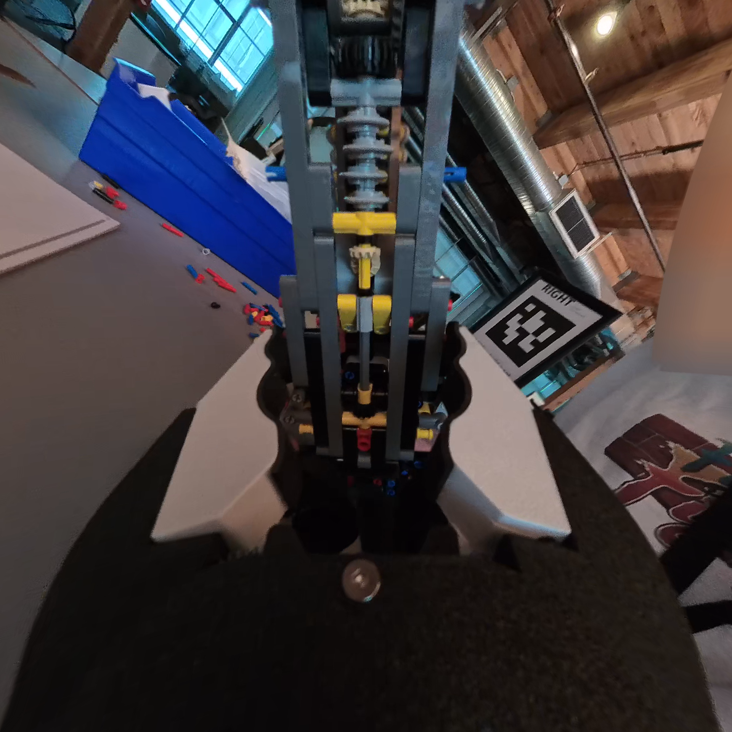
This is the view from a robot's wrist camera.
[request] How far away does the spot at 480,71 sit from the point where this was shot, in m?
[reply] 2.806
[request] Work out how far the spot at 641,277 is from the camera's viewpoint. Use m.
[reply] 4.255
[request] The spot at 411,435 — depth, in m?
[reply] 0.146
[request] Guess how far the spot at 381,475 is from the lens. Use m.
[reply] 0.156
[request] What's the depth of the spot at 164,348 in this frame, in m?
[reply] 0.221
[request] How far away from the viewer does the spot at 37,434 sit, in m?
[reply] 0.128
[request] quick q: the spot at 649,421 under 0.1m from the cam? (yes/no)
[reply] no
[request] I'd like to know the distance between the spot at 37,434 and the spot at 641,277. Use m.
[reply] 5.852
